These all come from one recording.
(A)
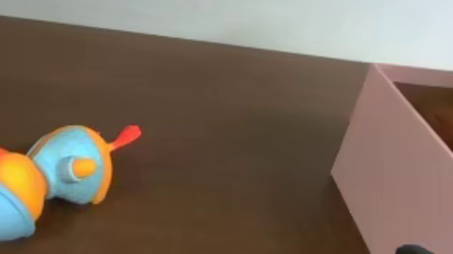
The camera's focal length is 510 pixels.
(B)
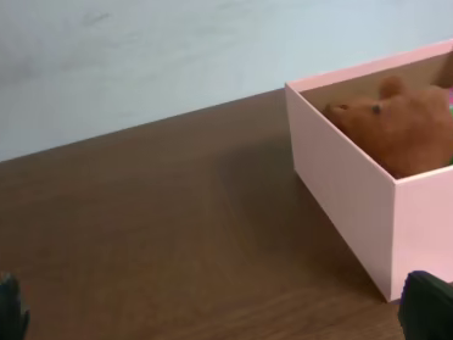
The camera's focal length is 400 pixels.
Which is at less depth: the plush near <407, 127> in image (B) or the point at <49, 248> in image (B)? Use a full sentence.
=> Of the plush near <407, 127> in image (B) and the point at <49, 248> in image (B), the one in front from the camera's view is the plush near <407, 127> in image (B).
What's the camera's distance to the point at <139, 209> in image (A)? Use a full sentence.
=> The point at <139, 209> in image (A) sits 0.360 m from the camera.
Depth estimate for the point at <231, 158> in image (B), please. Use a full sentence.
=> The point at <231, 158> in image (B) appears at a camera distance of 0.485 m.
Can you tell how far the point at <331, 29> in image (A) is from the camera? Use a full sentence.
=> From the lens, the point at <331, 29> in image (A) is about 0.636 m away.
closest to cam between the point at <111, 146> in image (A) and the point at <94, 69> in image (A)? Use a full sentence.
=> Weighing the point at <111, 146> in image (A) against the point at <94, 69> in image (A) for camera distance, the nearer is the point at <111, 146> in image (A).
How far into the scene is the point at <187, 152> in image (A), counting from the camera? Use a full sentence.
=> The photo places the point at <187, 152> in image (A) at a depth of 0.427 m.
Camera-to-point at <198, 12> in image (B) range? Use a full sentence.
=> The estimated depth of the point at <198, 12> in image (B) from the camera is 0.559 m.
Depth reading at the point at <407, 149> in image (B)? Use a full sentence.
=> Relative to the camera, the point at <407, 149> in image (B) sits at a depth of 0.332 m.
